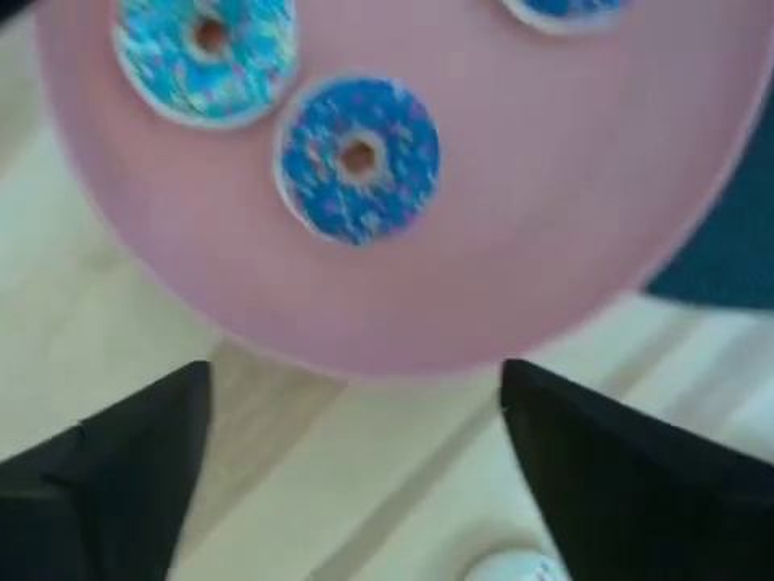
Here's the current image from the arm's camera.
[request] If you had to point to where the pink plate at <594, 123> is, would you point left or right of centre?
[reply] right
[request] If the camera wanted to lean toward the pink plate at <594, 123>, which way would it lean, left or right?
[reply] right
